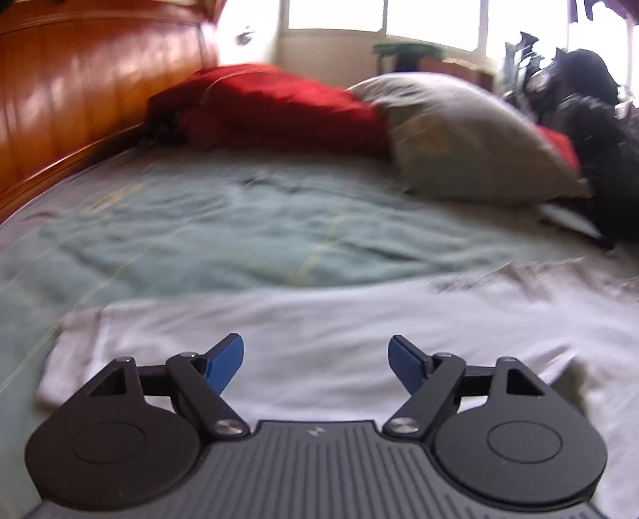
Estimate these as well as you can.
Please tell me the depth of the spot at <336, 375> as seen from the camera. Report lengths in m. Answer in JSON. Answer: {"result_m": 0.158}
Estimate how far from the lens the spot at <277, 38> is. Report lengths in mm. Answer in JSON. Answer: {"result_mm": 1806}
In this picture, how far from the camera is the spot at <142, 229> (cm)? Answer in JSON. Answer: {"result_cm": 27.8}
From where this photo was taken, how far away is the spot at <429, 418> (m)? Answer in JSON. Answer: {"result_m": 0.061}
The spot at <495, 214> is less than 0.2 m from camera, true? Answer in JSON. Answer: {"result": false}
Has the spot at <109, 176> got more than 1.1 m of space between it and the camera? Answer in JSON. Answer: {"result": false}
